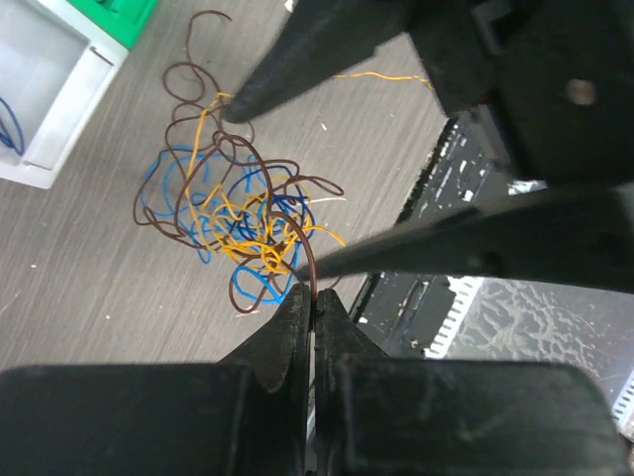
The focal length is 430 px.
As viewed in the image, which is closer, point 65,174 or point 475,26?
point 475,26

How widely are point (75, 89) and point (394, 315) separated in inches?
14.39

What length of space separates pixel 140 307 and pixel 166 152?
14.3cm

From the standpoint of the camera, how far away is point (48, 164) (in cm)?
30.8

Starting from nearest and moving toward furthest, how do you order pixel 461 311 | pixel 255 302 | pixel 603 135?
pixel 603 135 → pixel 255 302 → pixel 461 311

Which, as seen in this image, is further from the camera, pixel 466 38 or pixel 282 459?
pixel 466 38

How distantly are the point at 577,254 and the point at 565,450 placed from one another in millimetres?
71

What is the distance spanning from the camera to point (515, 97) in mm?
112

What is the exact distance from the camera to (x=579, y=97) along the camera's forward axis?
90 millimetres

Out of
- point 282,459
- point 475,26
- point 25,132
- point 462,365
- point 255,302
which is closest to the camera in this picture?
point 462,365

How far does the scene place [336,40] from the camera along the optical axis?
0.14 metres

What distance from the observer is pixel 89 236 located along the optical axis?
1.188 ft

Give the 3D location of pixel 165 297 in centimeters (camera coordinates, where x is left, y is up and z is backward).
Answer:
(14.0, -5.4, -39.4)

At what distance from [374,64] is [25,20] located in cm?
28.6

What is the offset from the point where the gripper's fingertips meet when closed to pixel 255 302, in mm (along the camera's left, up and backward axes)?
(59, -45, -274)

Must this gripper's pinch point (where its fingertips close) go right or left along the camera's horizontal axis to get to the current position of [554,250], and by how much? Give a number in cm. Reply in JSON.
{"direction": "right", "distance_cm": 5.6}

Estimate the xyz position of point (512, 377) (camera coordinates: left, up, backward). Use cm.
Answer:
(-1.6, -1.1, -3.4)

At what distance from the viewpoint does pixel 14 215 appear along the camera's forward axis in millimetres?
341

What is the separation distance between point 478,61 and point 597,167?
0.159 feet

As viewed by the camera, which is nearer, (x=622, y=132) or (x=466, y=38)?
(x=622, y=132)

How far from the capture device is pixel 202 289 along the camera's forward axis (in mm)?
403

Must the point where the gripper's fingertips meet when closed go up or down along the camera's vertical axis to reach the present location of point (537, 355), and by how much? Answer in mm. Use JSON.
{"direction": "down", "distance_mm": 136}

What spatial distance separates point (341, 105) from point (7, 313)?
1.127ft

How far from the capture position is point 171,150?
36.7 cm

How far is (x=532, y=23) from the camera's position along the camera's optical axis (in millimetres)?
94

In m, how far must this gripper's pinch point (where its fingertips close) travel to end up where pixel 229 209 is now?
0.26

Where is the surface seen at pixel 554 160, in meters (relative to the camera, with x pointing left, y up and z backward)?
(-0.060, 0.020, -0.107)
